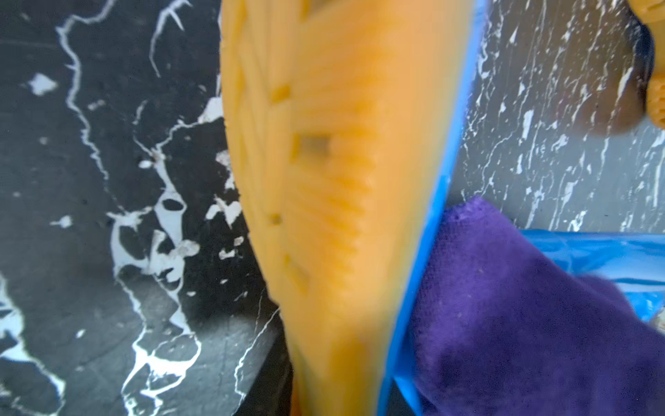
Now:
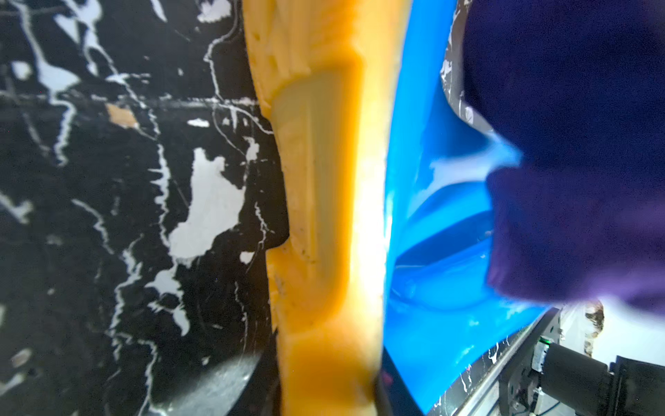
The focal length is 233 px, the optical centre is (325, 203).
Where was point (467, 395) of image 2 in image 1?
out of view
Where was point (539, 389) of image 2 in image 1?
out of view
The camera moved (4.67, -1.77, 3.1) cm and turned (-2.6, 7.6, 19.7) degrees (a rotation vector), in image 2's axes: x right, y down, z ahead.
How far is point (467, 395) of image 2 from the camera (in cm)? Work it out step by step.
Same point in image 1: out of view, so can't triangulate
Depth by eye ≈ 23.4 cm
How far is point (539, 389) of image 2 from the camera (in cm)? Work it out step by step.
Same point in image 1: out of view, so can't triangulate
Depth by eye ≈ 30.1 cm
